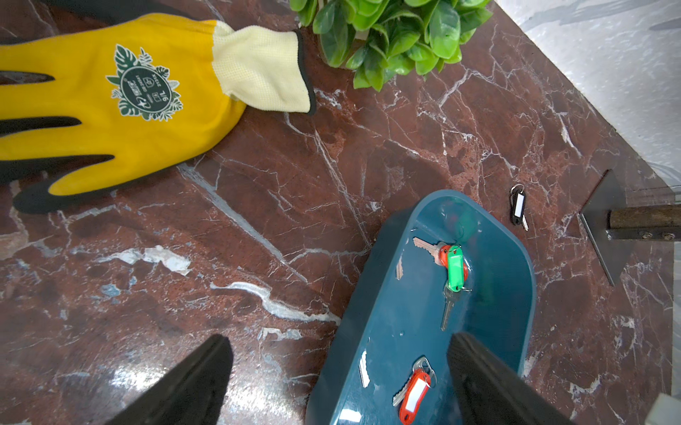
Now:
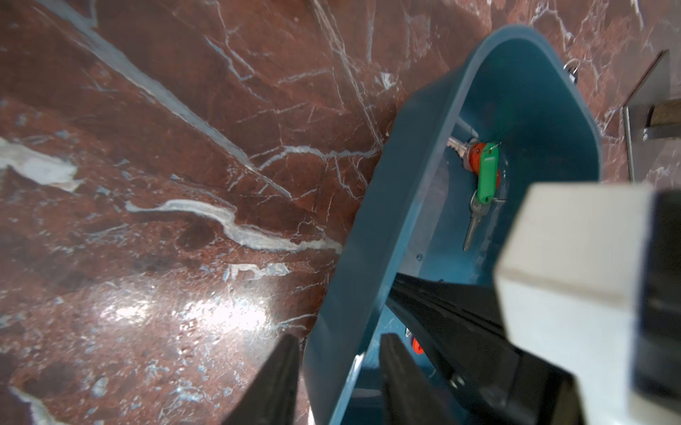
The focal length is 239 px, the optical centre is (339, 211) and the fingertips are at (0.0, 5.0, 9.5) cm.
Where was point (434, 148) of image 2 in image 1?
[389, 267]
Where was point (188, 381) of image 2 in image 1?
[222, 418]
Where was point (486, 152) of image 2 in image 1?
[451, 252]
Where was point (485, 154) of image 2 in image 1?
[451, 253]
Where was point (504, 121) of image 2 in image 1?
[462, 230]
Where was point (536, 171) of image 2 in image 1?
[491, 269]
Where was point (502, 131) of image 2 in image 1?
[462, 237]
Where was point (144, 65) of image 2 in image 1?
[235, 207]
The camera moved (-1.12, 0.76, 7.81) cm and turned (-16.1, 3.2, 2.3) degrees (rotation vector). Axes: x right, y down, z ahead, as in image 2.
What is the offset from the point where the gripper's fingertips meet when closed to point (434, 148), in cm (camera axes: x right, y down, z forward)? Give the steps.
Match in image 1: (389, 267)
Lens distortion: small
With the camera's turn undone = (389, 267) rotated by (16.1, -3.2, -2.3) degrees = (375, 197)
Shift in x = 375 - 434 = -59 px
Pixels from centre = 375 - 339 = 36 px
Depth = (focal length * move right - pixels from centre * move ahead) / shift = (239 * (-1.12) - 36 * 7.81) / (-59) = (-267.68 - 281.16) / (-59) = -548.84 / (-59) = 9.3 cm
Right of the camera: about 3.7 cm
Down from the camera: about -2.3 cm
Offset = (right, down, depth) - fingertips = (3.7, -2.3, 9.3) - (0.0, 5.0, 9.5) = (3.7, -7.3, -0.2) cm
Between the fingers? no
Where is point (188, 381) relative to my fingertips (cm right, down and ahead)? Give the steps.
Match in image 1: (222, 418)
Lens distortion: small
With the camera's turn undone = (222, 418) rotated by (16.1, -3.2, -2.3) degrees = (233, 329)
Shift in y = 329 - 381 = -52 px
Pixels from centre = 329 - 211 = 118 px
Depth = (focal length * move down - pixels from centre * move ahead) / shift = (239 * 0.76 - 118 * 7.81) / (-52) = (181.64 - 921.58) / (-52) = -739.94 / (-52) = 14.2 cm
Right of the camera: about -9.0 cm
Down from the camera: about 9.5 cm
Offset = (right, down, depth) - fingertips = (-9.0, 9.5, 14.2) - (0.0, 5.0, 9.5) = (-9.0, 4.5, 4.7) cm
Between the fingers? no
